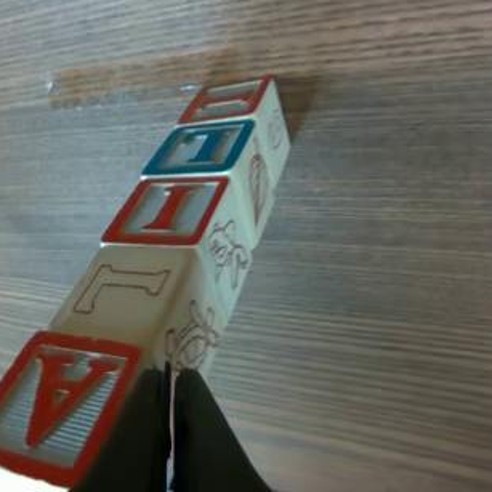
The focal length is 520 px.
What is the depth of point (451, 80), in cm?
16.6
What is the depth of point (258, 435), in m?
0.352
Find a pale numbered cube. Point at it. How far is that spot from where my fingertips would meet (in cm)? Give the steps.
Where the fingertips would meet: pixel (170, 393), depth ≈ 9.5 cm
Pale numbered cube: pixel (181, 212), depth ≈ 13.9 cm
Ahead = object depth − fingertip depth = 13.9 − 9.5 = 4.4 cm
Right of the fingertips ≈ 0.3 cm
Down from the fingertips ≈ -3.2 cm
Distance = √(ahead² + right² + down²) = √(4.4² + 0.3² + (-3.2)²) = 5.4 cm
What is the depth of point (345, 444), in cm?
32.1
